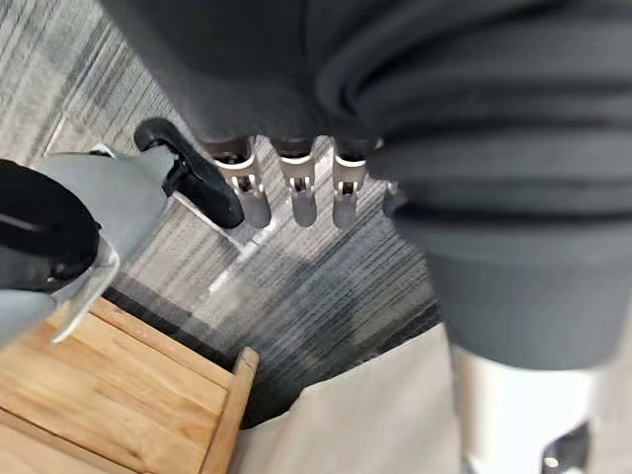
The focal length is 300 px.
> Give the depth of pixel <407, 44> relative to the camera. Answer in a sentence.
In camera coordinates, pixel <407, 44> has a depth of 49 mm.
> Figure out whether pixel <106, 123> or pixel <198, 293> is nearer the camera. Answer in a sentence.
In the depth comparison of pixel <198, 293> and pixel <106, 123>, the closer one is pixel <106, 123>.
> how far away is pixel <179, 298> from pixel <174, 250>
Answer in a sentence.
The Euclidean distance from pixel <174, 250> to pixel <179, 298> measures 116 mm.
> Distance of pixel <179, 298> from the lens? Answer in a sentence.
Pixel <179, 298> sits 664 mm from the camera.
> What's the distance to pixel <174, 250> from the camera position? Answer in a sentence.
The camera is separated from pixel <174, 250> by 622 mm.
> What's the depth to pixel <234, 156>? Answer in a sentence.
The estimated depth of pixel <234, 156> from the camera is 117 mm.
> What is the distance between the camera and pixel <308, 209>? Answer in a sentence.
In camera coordinates, pixel <308, 209> has a depth of 182 mm.
